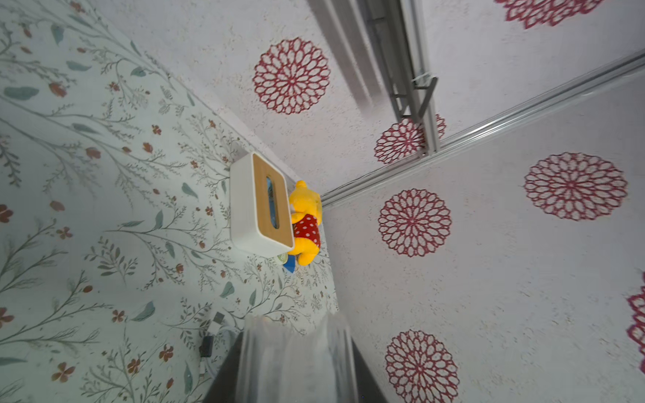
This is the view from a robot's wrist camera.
deeper object, the surface at (583, 183) vs the surface at (38, 26):
the surface at (583, 183)
est. distance the surface at (469, 55) to the surface at (38, 26):
28.8 inches
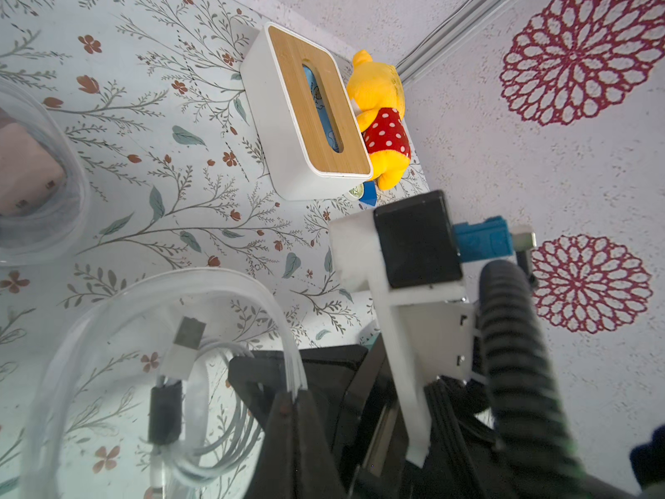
deeper object, the surface at (571, 49) vs the surface at (207, 148):
the surface at (571, 49)
est. distance the surface at (247, 261) to the surface at (571, 49):
26.0 inches
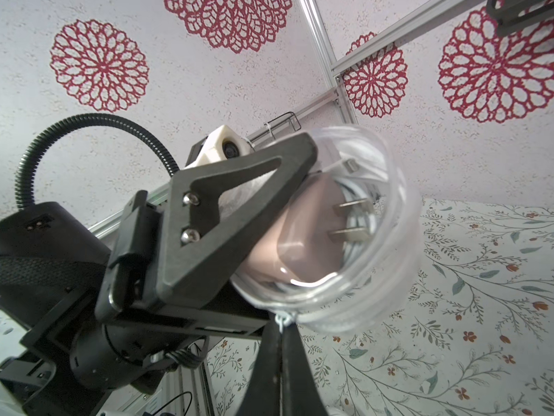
deeper object, the surface at (122, 258) vs the pink charger at pixel (297, 244):
the surface at (122, 258)
est. distance the pink charger at pixel (297, 244) to the surface at (548, 174):
25.6 inches
